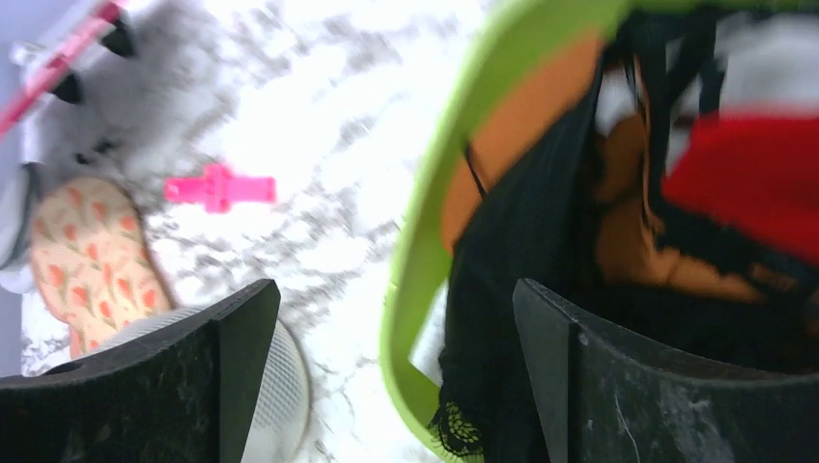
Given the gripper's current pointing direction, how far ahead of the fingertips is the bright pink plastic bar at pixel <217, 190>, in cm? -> Close to 23.5 cm.
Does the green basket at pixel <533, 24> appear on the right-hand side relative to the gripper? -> Yes
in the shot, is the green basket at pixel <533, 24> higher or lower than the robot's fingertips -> In the shot, the green basket at pixel <533, 24> appears higher than the robot's fingertips.
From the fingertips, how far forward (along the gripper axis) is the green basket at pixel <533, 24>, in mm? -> Looks like 152 mm.
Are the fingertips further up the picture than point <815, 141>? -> No.
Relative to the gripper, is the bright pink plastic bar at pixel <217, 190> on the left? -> Yes
